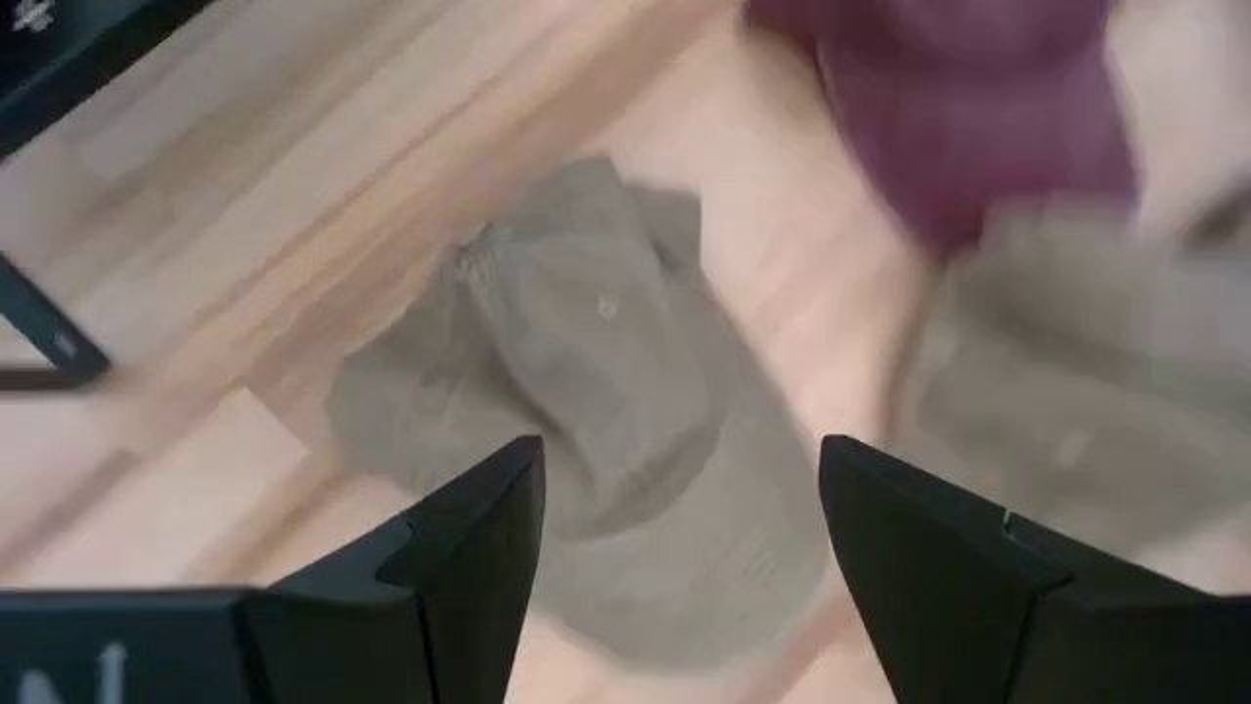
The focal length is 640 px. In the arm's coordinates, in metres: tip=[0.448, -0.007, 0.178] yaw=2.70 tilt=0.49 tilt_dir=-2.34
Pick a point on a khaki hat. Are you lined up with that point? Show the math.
Khaki hat: pixel (589, 394)
Where the gripper would land: (602, 448)
Error right in the picture ≈ -0.005 m
Error up in the picture ≈ 0.020 m
Picture right, in the arm's axes = (cos(yaw), sin(yaw)) = (cos(2.70), sin(2.70)) = (-0.904, 0.427)
Picture up, in the arm's axes = (-sin(yaw), cos(yaw)) = (-0.427, -0.904)
Move = error right × picture right + error up × picture up = -0.005 × (-0.904, 0.427) + 0.020 × (-0.427, -0.904) = (-0.004, -0.020) m
Goal = tip + move = (0.448, -0.007) + (-0.004, -0.020) = (0.444, -0.027) m
Length of the move = √((-0.004)² + (-0.020)²) = 0.02040 m
Lined up (within 0.02 m)? 0.02040 ≥ 0.02, so no
